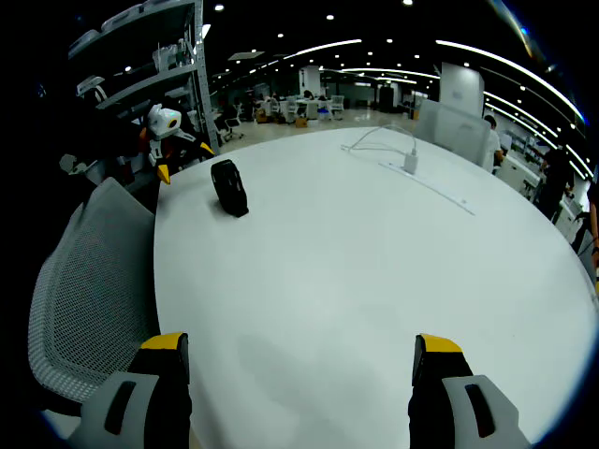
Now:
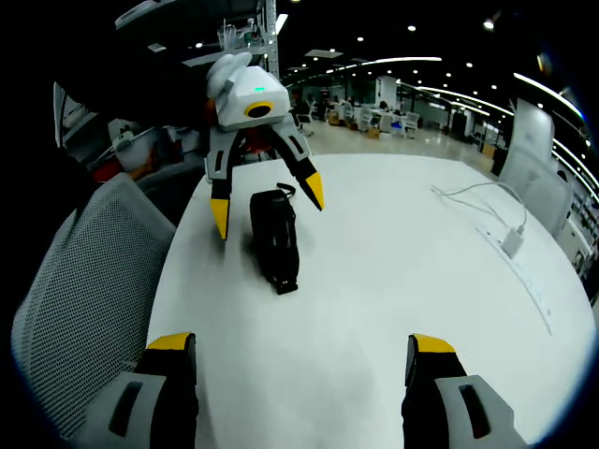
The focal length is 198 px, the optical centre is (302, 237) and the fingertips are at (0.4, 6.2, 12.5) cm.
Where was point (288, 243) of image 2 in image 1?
[238, 186]
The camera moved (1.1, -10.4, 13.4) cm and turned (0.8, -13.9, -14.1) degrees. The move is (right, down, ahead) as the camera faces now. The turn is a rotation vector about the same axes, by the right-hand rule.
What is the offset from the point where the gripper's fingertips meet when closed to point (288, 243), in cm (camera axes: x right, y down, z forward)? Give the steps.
In image 1: (238, 186)
Lens distortion: too large to triangulate
Estimated depth ≈ 20.6 cm
Right of the camera = (x - centre x) × depth / focal length = (288 - 302) × 20.6 / 198 = -1.5 cm
Down from the camera = (y - centre y) × depth / focal length = (243 - 237) × 20.6 / 198 = 0.6 cm
From the fingertips = (right, down, depth) - fingertips = (-1.5, 0.6, 20.6) - (0.4, 6.2, 12.5) = (-1.9, -5.6, 8.1) cm
Between the fingers? no
